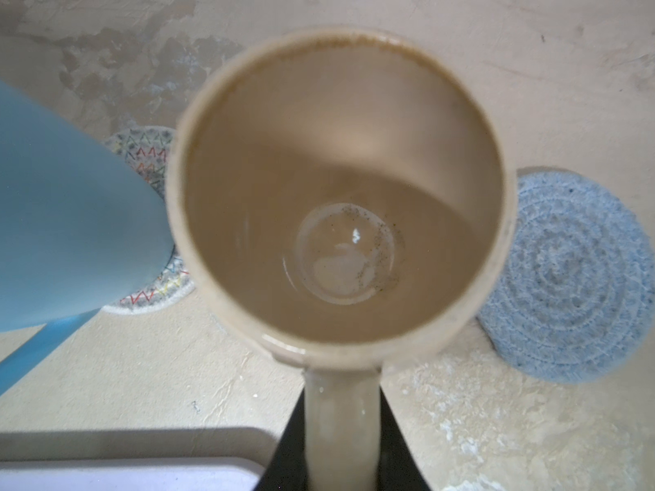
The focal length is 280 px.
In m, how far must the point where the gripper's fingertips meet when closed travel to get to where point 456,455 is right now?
0.100

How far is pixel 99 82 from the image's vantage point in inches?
7.53

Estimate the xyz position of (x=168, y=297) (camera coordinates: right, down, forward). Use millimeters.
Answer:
(-89, 27, 162)

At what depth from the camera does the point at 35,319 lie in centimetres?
10.3

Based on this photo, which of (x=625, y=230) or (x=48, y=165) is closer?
(x=48, y=165)

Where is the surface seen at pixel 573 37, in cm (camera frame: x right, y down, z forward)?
(16.0, -12.7, 17.0)

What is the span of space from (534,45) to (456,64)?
52 mm

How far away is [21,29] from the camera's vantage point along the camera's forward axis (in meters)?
0.202

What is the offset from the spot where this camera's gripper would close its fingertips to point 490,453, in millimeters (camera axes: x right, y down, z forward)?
(83, 55, 50)

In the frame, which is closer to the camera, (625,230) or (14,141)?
(14,141)

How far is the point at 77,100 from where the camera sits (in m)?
0.191

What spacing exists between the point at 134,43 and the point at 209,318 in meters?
0.182

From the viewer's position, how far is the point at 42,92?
194mm

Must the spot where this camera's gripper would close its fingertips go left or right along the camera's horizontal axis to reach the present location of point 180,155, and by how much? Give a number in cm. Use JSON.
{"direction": "left", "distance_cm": 3.9}

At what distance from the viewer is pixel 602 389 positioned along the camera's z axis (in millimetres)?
144

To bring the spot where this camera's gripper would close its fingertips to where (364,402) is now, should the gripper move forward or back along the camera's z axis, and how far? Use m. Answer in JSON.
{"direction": "back", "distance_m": 0.035}

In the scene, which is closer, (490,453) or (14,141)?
(14,141)

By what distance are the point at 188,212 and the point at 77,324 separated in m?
0.119

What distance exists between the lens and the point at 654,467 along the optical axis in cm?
13.8

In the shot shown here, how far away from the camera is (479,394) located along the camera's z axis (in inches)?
5.86

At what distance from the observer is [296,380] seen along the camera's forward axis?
6.19 inches

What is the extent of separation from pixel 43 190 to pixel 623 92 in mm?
290

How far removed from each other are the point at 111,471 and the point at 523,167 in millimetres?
283

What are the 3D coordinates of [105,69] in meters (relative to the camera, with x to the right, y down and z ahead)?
(-0.149, -0.111, 0.192)

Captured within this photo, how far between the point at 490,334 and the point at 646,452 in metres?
0.098
